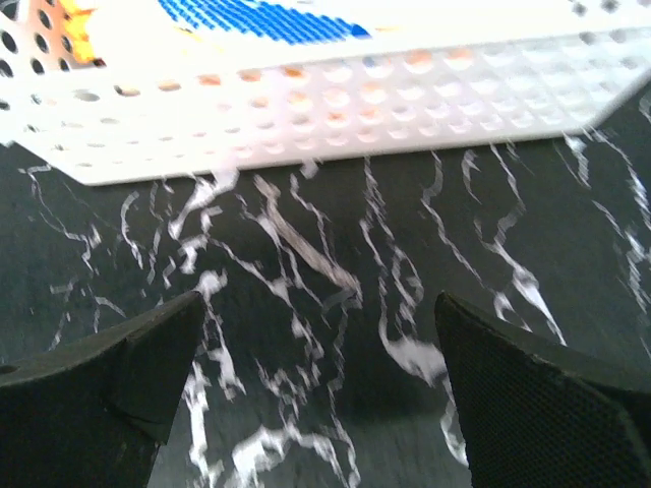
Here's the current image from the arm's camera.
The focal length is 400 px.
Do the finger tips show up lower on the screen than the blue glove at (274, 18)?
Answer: yes
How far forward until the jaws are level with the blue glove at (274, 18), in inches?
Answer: 4.4 inches
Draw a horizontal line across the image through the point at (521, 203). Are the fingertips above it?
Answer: no
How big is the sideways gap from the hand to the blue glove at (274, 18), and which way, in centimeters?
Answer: 2.1 centimeters left
